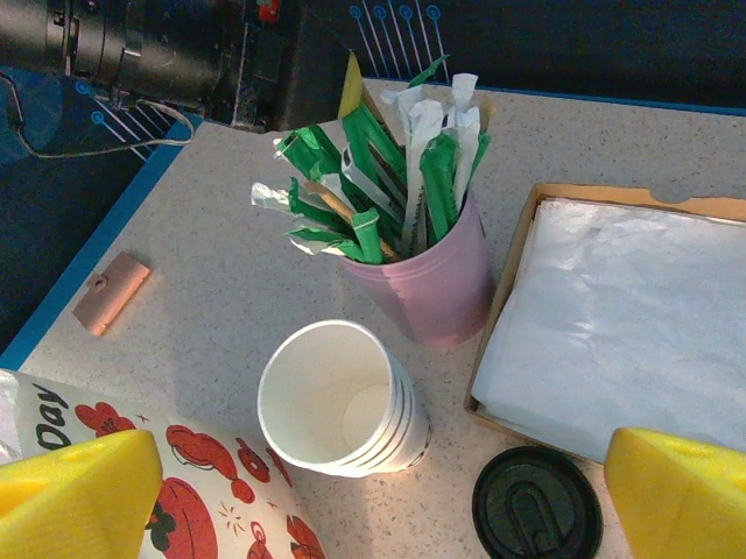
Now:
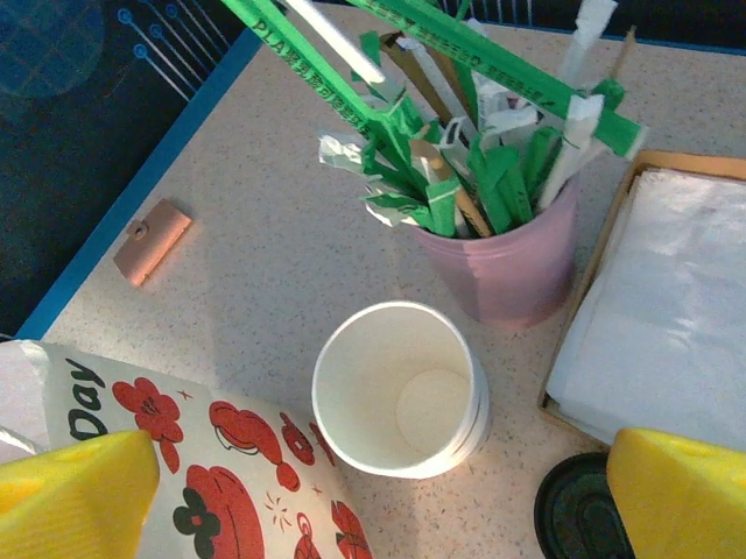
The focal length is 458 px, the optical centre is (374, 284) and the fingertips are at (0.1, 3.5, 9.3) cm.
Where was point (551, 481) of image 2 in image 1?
[484, 477]
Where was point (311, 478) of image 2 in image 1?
[266, 493]
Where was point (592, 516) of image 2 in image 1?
[519, 503]
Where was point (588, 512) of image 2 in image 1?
[515, 500]
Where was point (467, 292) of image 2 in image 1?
[399, 314]
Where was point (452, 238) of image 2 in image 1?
[373, 264]
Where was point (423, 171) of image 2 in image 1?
[344, 206]
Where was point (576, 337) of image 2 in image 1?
[496, 345]
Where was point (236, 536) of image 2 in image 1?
[190, 534]
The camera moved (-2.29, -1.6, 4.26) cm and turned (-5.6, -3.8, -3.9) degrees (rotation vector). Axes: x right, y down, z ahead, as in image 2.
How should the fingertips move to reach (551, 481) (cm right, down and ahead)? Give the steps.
In image 1: (484, 477)
Lens distortion: small
Without the rotation = (484, 477) rotated by (5.6, 3.8, 3.9) degrees = (500, 437)
Parallax in x = 500 - 551 = -51 px
Pixels from centre = 500 - 374 = 126 px
Depth = (focal length * move right - pixels from centre * move ahead) / parallax = (458 * (-2.29) - 126 * 4.26) / (-51) = (-1048.82 - 536.76) / (-51) = -1585.58 / (-51) = 31.1 cm
Right of the camera ≈ 12.2 cm
Down from the camera ≈ 13.6 cm
Offset = (right, down, depth) - fingertips = (12.2, 13.6, 31.1) - (0.1, 3.5, 9.3) = (12.1, 10.1, 21.8) cm
Between the fingers? no
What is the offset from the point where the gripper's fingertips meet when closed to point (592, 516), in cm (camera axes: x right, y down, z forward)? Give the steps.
In image 1: (519, 503)
Lens distortion: small
Without the rotation = (519, 503) rotated by (5.6, 3.8, 3.9) degrees = (533, 464)
Parallax in x = 533 - 592 = -59 px
Pixels from centre = 533 - 374 = 159 px
Depth = (focal length * move right - pixels from centre * move ahead) / parallax = (458 * (-2.29) - 159 * 4.26) / (-59) = (-1048.82 - 677.34) / (-59) = -1726.16 / (-59) = 29.3 cm
Right of the camera ≈ 14.1 cm
Down from the camera ≈ 15.1 cm
Offset = (right, down, depth) - fingertips = (14.1, 15.1, 29.3) - (0.1, 3.5, 9.3) = (14.0, 11.6, 20.0) cm
Between the fingers? no
